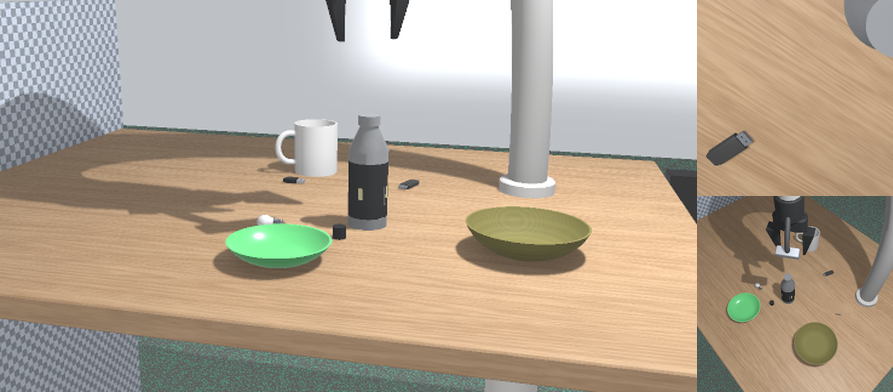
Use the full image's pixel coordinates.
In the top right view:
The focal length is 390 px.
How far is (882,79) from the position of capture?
0.344 meters

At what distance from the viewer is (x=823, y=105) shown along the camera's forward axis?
364 millimetres

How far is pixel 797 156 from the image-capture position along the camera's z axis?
393mm

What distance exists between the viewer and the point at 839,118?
0.368 metres

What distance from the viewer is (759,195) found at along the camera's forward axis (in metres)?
0.421

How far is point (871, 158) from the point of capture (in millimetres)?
380

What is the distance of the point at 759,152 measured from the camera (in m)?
0.398

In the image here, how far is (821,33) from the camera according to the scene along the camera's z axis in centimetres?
33.6

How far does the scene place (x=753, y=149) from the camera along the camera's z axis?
397 millimetres
